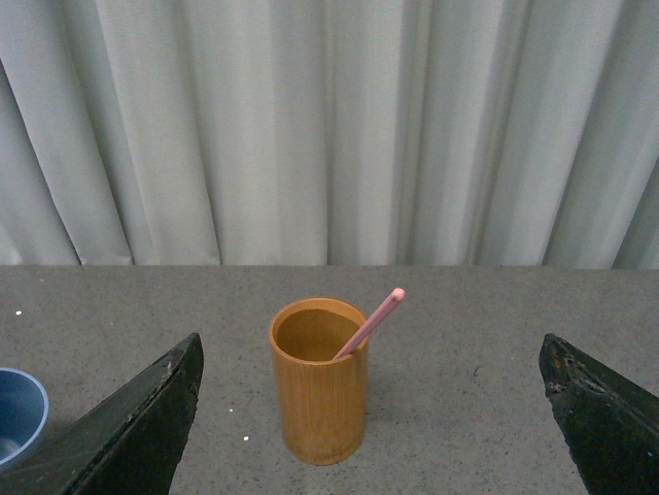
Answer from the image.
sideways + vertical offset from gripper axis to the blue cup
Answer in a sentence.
Centering the claw on the blue cup means moving it 277 millimeters to the left and 219 millimeters down.
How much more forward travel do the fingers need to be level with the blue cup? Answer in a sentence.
To be level with the blue cup, the gripper must still advance 167 millimeters.
